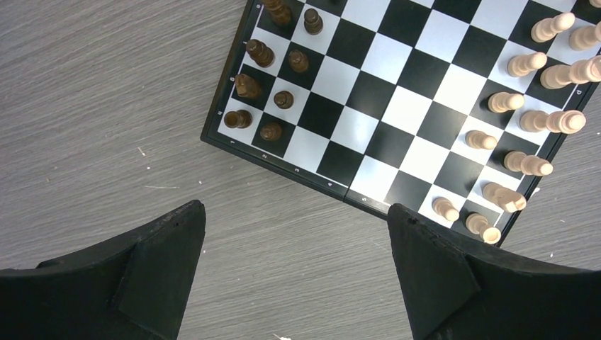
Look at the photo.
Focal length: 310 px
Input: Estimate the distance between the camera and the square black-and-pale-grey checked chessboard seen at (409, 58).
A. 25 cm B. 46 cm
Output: A
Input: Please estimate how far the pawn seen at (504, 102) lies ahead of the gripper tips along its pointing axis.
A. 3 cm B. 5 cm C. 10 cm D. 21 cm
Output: C
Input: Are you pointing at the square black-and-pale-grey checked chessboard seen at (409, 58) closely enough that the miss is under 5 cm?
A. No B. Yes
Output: A
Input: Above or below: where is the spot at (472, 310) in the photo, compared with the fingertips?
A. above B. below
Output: B
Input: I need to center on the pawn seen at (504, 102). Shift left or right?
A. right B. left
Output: A
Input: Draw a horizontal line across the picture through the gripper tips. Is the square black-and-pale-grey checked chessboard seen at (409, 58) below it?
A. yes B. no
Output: B
